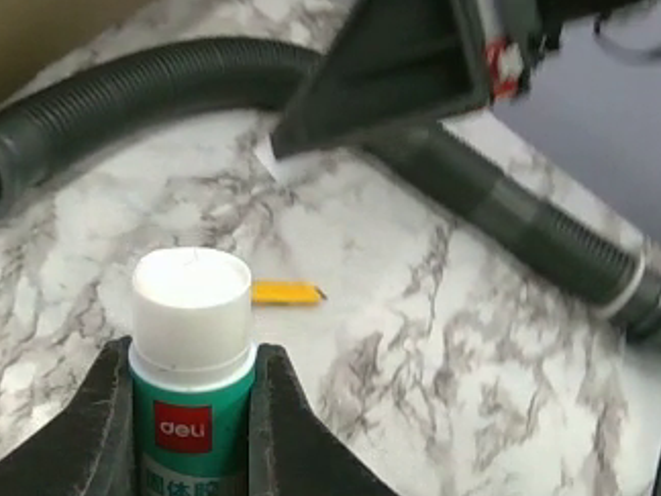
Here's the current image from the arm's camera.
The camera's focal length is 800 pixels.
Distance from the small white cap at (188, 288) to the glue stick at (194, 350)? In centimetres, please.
0.9 centimetres

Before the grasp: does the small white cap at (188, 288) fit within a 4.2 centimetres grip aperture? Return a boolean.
true

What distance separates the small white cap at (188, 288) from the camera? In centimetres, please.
11.3 centimetres

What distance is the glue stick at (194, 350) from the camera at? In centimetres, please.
11.3 centimetres

